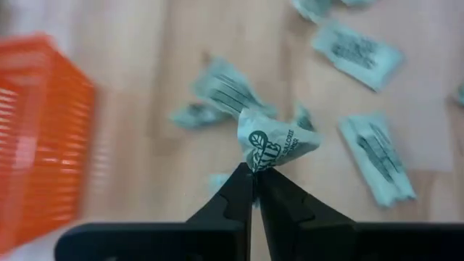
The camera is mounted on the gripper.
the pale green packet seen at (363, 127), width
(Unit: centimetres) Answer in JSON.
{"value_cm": 2.6}

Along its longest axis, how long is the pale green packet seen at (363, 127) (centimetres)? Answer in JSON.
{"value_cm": 5.9}

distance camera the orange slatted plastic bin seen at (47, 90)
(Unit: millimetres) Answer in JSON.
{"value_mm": 165}

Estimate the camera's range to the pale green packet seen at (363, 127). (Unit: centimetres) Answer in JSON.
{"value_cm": 15.8}

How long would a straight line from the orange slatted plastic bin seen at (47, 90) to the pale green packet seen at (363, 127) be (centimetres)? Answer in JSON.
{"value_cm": 22.2}

